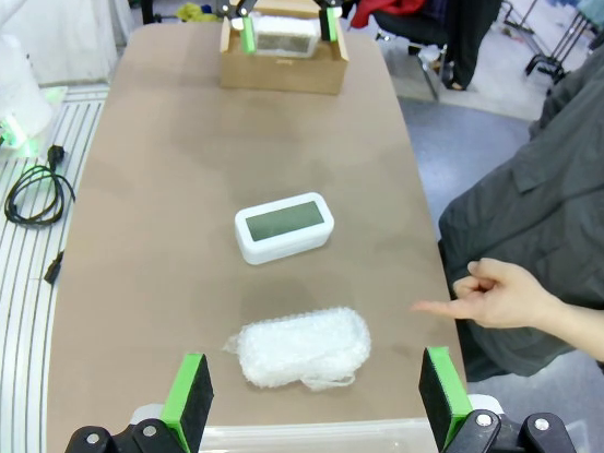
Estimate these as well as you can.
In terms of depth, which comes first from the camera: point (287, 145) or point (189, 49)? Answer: point (287, 145)
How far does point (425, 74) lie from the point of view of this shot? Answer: 94.0 inches
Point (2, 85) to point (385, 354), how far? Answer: 35.3 inches
